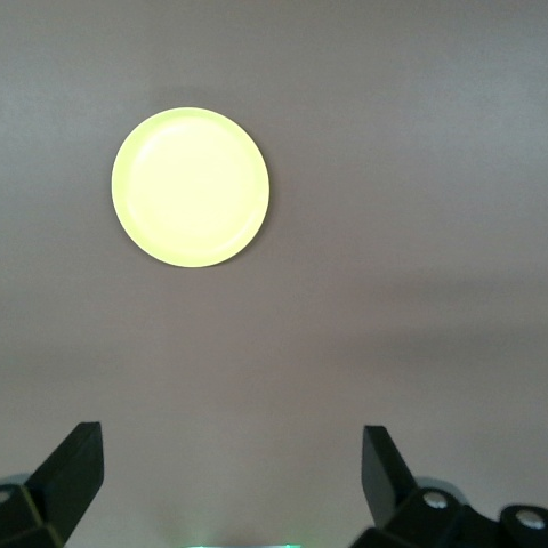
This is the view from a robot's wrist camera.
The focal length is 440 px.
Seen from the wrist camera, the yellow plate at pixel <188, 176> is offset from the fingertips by 3.1 inches to the left.
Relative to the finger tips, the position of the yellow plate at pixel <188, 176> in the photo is higher.
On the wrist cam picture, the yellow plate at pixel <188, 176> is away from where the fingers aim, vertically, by 5.3 inches up.
